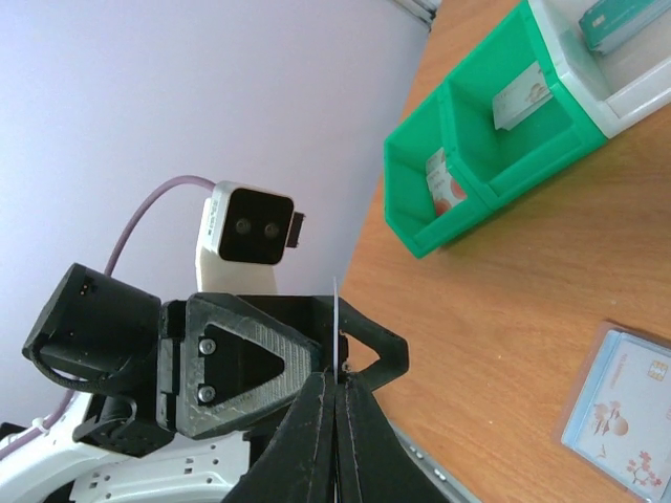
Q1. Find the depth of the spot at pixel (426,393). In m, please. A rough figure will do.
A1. 0.47 m.

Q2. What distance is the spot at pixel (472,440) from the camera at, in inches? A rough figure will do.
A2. 15 in.

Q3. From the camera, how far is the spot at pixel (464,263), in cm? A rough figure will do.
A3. 48 cm.

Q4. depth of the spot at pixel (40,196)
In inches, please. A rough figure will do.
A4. 24 in.

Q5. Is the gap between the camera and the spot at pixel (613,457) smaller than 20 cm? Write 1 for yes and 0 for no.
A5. 0

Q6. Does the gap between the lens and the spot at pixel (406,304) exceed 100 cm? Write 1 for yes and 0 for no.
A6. 0

